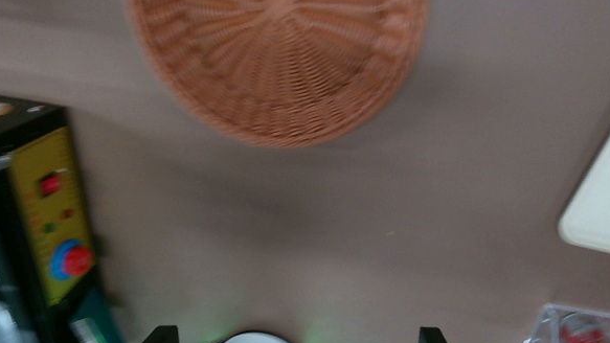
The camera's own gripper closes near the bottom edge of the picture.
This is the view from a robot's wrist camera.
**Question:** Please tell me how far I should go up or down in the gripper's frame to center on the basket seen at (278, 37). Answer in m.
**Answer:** 0.184 metres up

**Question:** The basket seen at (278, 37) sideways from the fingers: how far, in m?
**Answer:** 0.044 metres to the left

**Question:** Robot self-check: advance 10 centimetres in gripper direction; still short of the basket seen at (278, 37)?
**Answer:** yes

